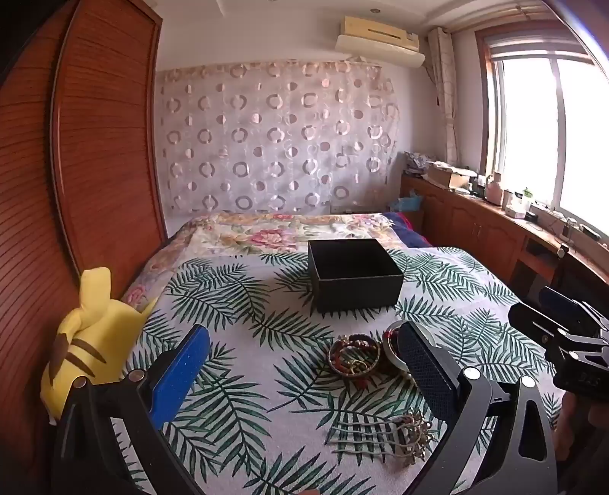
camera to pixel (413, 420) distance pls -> About 17.7 cm.
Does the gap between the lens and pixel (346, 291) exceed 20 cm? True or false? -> True.
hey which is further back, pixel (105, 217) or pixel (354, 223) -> Pixel (354, 223).
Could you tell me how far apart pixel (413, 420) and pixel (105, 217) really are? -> About 108.7 cm.
